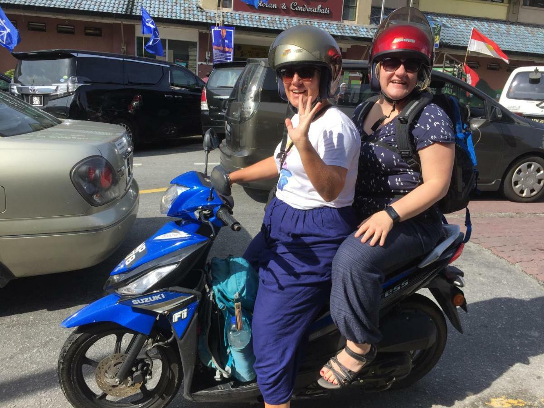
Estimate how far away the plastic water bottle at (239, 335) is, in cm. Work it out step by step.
Opposite edges: (242, 317), (242, 349)
True size ≈ 13.8 cm
Size in the image = 349 − 317 = 32 px
Focal length ≈ 450 px
Depth = focal length × true size / size in the image = 450 × 13.8 / 32 = 194.1 cm
